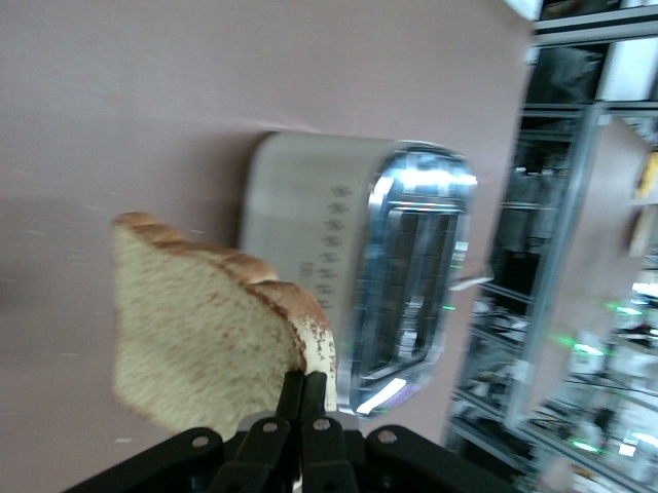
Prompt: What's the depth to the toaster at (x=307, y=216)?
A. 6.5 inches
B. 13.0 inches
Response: B.

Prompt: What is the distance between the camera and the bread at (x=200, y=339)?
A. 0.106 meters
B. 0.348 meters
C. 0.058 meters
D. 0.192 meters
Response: D.

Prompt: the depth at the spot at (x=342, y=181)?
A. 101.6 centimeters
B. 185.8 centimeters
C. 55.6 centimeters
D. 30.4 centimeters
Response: D.

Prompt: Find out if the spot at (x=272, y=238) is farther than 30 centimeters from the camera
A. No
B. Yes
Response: B.

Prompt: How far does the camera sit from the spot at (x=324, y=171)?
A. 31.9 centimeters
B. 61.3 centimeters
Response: A.

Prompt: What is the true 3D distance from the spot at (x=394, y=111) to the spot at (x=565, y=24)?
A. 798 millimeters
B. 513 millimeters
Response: B.

